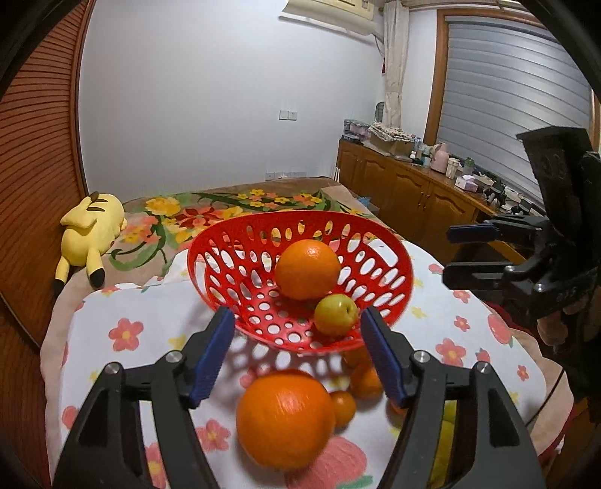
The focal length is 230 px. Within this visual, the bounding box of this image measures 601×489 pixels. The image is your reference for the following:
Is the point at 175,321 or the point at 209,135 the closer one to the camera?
the point at 175,321

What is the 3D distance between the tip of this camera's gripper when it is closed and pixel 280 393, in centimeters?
6.6

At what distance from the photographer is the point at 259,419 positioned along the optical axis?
0.12 meters

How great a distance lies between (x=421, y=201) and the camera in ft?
4.71

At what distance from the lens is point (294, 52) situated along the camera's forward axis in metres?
1.46

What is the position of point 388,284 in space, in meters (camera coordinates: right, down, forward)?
(0.106, 0.041, 0.256)

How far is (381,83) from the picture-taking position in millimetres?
1865

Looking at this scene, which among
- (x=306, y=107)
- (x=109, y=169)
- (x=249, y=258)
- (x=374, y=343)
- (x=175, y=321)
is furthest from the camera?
(x=306, y=107)

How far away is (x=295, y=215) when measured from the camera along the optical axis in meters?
0.34

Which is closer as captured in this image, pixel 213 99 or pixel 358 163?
pixel 213 99

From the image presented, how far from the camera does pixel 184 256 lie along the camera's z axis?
24.53 inches

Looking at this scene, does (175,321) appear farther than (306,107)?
No

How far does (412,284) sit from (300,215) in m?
0.19

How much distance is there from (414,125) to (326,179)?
1.11 metres

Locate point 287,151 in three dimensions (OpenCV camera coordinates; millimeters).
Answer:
(-103, -923, 2042)

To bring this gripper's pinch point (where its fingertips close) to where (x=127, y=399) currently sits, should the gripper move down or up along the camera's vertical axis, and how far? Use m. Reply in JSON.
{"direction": "down", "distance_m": 0.017}

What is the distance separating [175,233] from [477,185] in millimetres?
1808

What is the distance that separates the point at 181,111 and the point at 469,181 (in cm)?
217.5

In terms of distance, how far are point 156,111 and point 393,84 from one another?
2.07 m

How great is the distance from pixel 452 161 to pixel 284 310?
1.73 meters

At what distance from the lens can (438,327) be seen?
11.38 inches

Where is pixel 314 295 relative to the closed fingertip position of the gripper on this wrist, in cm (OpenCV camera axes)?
(1.9, 2.1, 15.0)

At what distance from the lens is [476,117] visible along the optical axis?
1176 mm

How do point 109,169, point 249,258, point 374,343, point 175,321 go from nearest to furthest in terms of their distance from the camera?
point 374,343
point 175,321
point 249,258
point 109,169

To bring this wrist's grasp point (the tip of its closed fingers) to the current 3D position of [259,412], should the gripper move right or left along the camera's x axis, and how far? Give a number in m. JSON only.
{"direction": "left", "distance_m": 0.026}

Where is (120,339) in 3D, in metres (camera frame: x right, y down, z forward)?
(-0.224, 0.112, 0.209)

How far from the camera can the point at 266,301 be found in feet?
1.00
